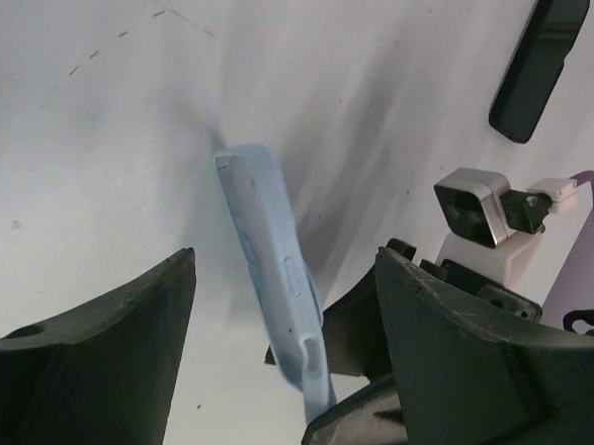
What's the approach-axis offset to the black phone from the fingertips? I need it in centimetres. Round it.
29 cm
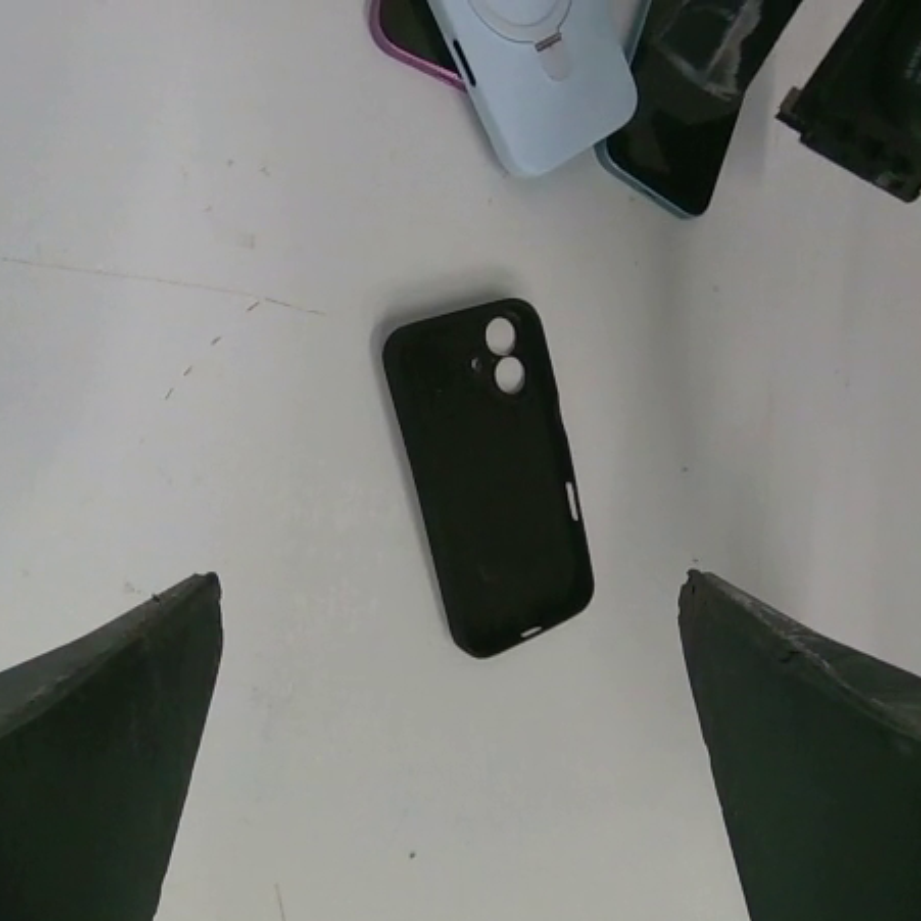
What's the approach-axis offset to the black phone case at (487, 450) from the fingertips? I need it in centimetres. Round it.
16 cm
